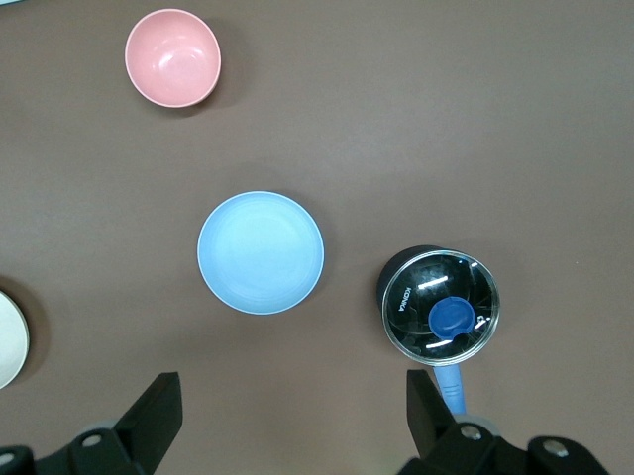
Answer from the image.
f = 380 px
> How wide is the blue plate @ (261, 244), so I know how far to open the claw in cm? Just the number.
19.9
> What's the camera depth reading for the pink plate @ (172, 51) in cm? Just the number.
58.7
